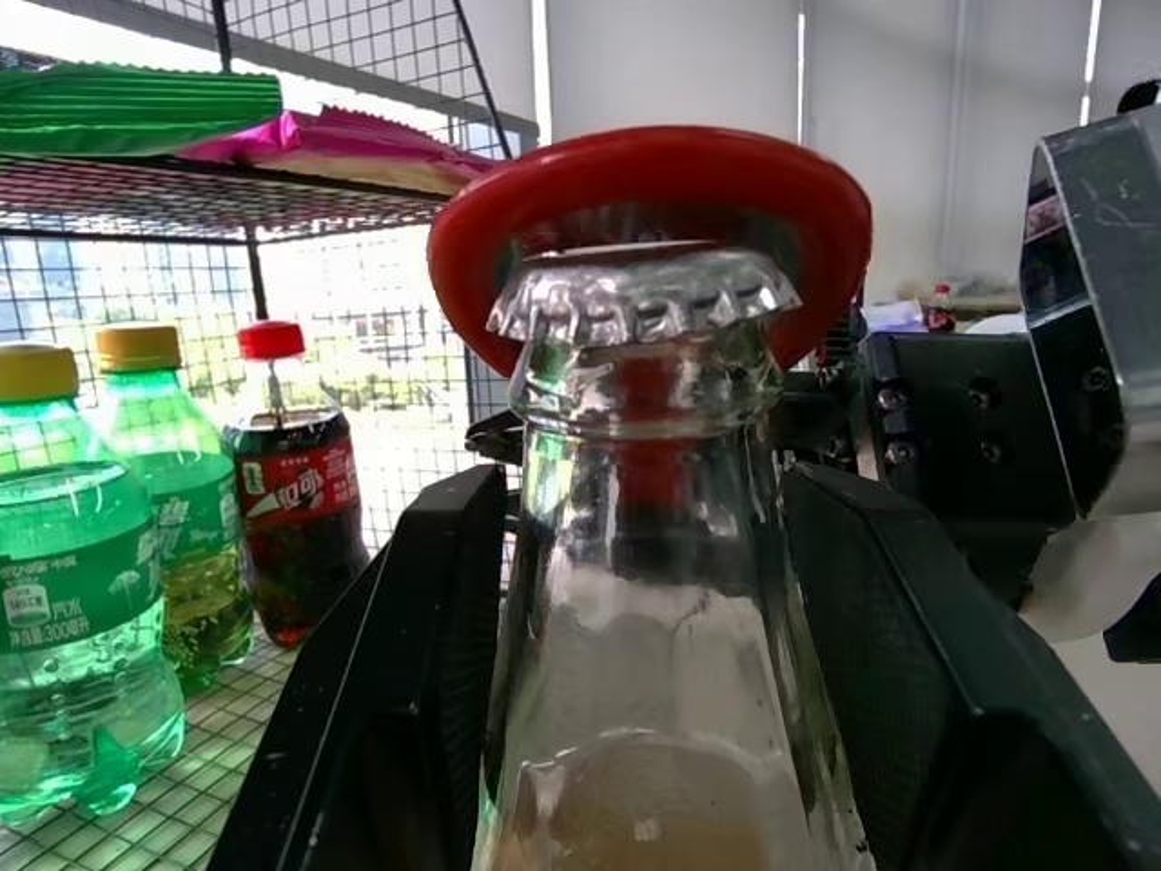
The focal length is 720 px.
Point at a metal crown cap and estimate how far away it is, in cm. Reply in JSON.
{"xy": [586, 300], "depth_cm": 7.3}
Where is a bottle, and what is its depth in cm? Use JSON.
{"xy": [91, 694], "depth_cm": 23.6}
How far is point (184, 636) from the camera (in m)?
0.30
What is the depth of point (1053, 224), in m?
0.10
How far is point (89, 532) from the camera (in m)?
0.23
